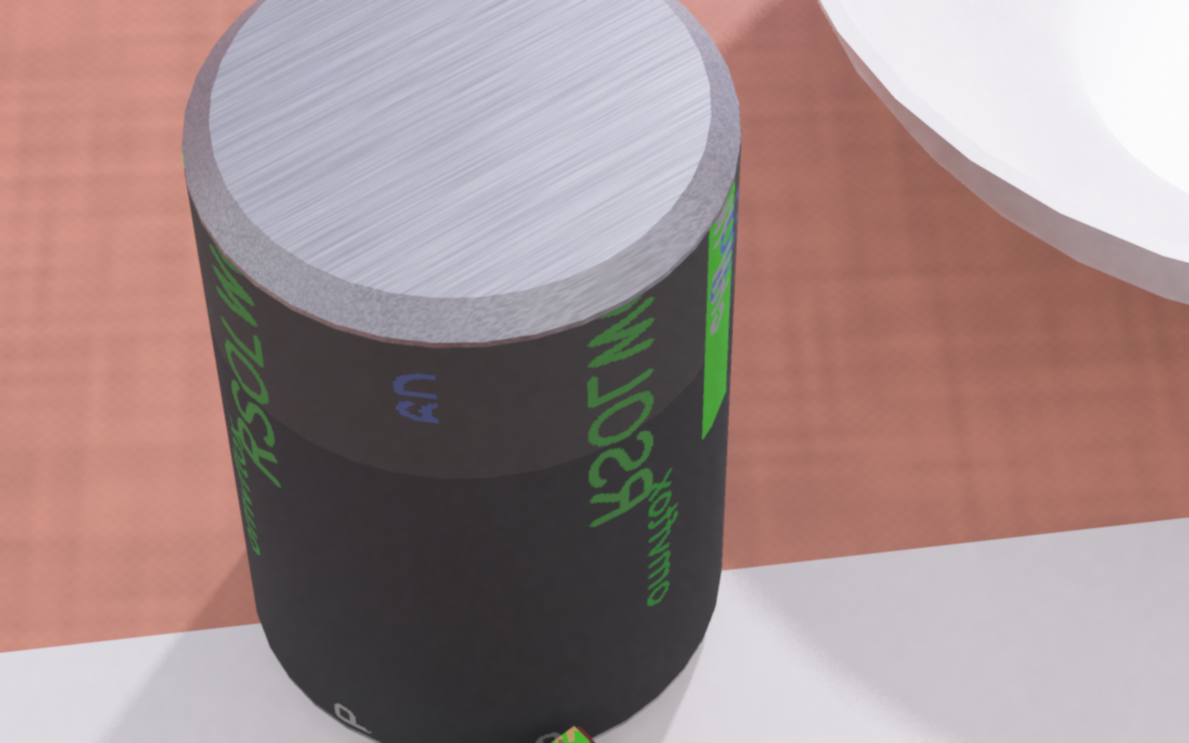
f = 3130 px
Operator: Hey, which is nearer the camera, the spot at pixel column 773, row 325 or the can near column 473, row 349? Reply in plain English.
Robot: It looks like the can near column 473, row 349 is nearer.
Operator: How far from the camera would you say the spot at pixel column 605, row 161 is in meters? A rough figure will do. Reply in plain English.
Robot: Somewhere near 0.40m.
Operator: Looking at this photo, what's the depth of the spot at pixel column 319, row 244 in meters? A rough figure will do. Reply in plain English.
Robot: It's 0.40m away.
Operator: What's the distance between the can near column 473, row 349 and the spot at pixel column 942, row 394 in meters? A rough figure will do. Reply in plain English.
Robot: I get 0.15m.
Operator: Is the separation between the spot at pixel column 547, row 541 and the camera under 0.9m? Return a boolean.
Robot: True
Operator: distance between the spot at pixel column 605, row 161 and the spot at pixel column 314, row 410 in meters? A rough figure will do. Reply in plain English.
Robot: Just about 0.05m.
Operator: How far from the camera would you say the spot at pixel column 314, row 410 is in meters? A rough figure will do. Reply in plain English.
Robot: Roughly 0.41m from the viewpoint.
